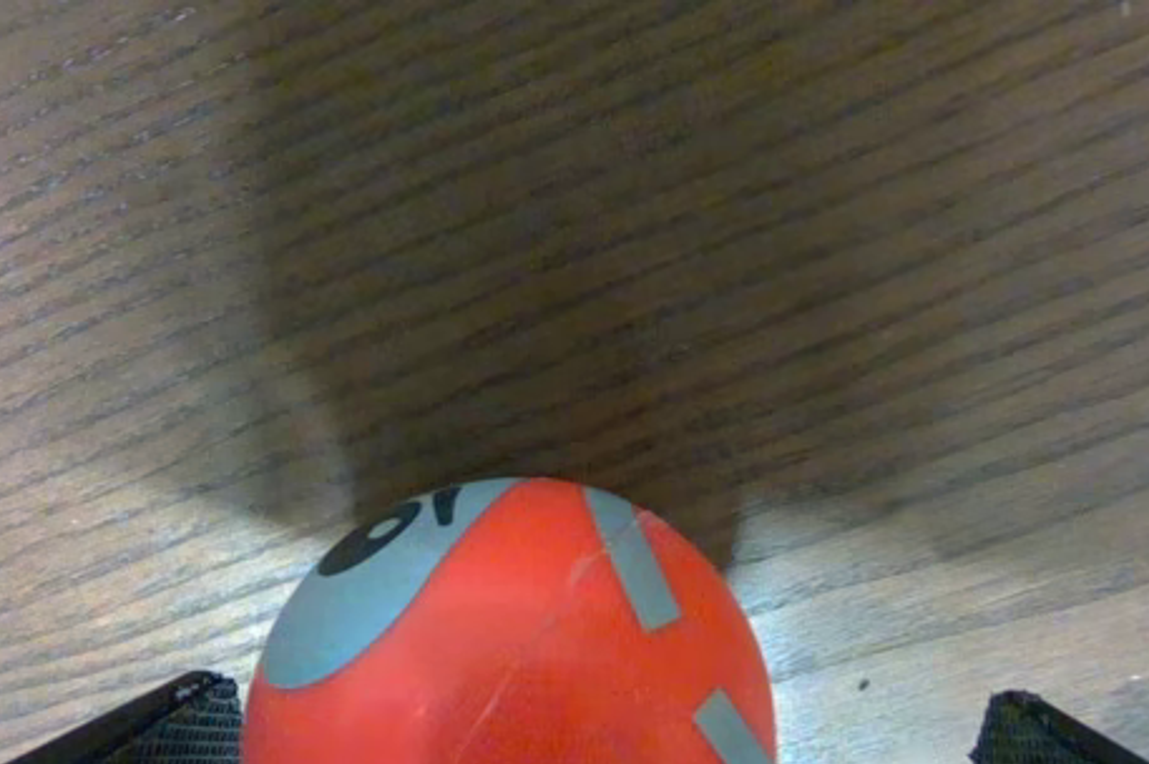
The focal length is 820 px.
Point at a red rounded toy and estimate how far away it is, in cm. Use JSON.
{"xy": [506, 737], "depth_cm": 7.4}
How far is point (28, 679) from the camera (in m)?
0.130
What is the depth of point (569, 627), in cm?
7.8
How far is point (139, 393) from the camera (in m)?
0.116
